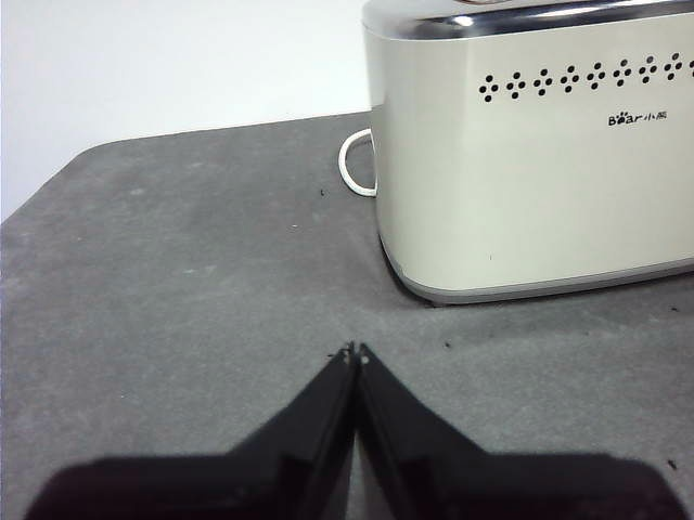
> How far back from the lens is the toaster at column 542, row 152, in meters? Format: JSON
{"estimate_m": 0.261}
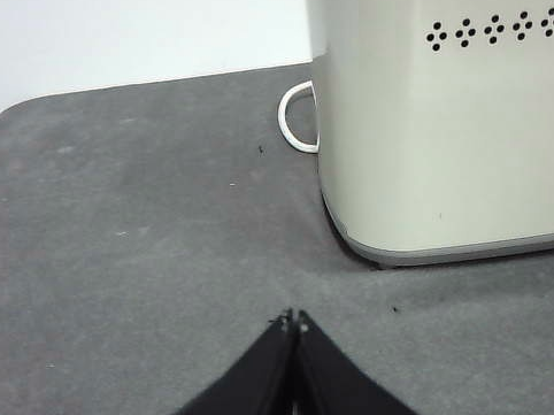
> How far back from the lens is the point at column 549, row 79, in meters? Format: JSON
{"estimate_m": 0.254}
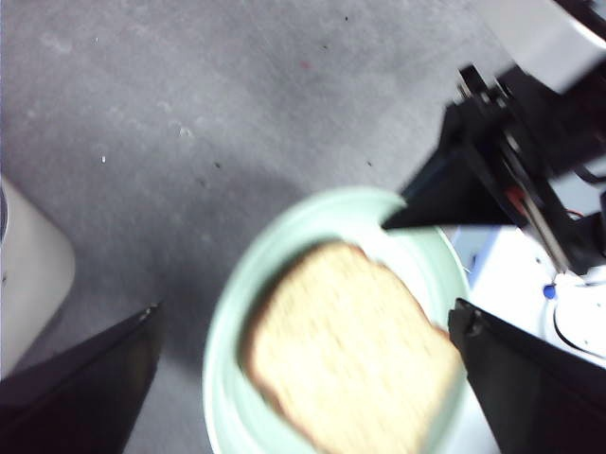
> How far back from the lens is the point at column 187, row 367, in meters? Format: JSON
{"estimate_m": 0.370}
